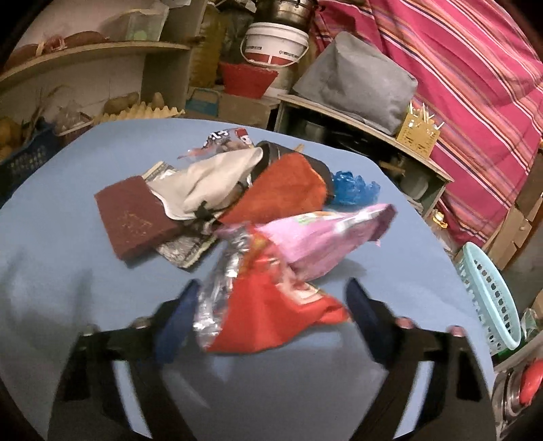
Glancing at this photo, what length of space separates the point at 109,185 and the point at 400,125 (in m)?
0.906

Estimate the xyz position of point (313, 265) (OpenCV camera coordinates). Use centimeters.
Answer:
(2.5, 2.6, 12.6)

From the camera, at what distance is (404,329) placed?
0.062m

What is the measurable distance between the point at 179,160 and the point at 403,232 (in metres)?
0.340

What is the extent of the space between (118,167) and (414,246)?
0.430 metres

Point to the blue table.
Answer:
[61, 271]

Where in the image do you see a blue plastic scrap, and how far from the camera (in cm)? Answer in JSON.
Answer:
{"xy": [353, 187], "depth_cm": 24.0}

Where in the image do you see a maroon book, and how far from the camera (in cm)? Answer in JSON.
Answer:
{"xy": [135, 217], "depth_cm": 14.4}

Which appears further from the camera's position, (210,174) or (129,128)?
(129,128)

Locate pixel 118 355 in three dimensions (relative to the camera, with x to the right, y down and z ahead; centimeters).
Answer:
(-5.6, 4.8, 4.8)

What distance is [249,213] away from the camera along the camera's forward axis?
137mm

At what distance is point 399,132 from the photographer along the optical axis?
2.128ft

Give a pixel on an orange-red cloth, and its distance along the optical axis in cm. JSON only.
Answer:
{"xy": [288, 190], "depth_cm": 13.0}

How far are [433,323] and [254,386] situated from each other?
0.624ft

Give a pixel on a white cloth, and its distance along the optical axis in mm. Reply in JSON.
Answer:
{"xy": [210, 183], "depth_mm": 161}

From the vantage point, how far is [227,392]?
9.1 centimetres

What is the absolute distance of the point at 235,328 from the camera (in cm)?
9.7

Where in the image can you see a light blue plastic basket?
(489, 299)

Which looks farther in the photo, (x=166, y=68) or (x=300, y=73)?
(x=300, y=73)

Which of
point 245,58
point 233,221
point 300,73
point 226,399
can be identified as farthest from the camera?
point 300,73

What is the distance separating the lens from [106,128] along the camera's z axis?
32.0cm

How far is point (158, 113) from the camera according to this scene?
0.592 meters

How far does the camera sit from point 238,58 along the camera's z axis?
764 mm
